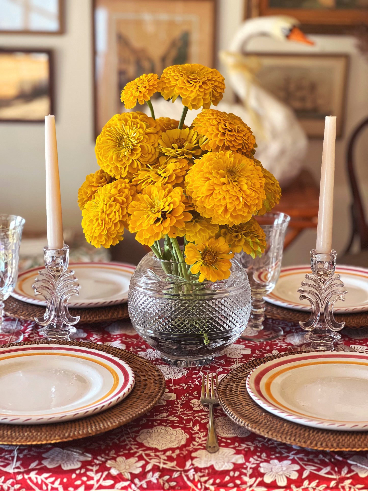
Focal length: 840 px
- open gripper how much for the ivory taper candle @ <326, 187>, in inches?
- about 1.0 in
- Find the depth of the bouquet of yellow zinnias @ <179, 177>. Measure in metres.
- about 1.349 m
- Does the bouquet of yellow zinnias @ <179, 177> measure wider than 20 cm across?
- yes
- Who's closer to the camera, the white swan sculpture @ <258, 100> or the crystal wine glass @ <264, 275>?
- the crystal wine glass
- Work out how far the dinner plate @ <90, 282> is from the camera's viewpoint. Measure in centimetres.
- about 181.3 cm
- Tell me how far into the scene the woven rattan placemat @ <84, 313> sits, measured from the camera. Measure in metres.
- about 1.641 m
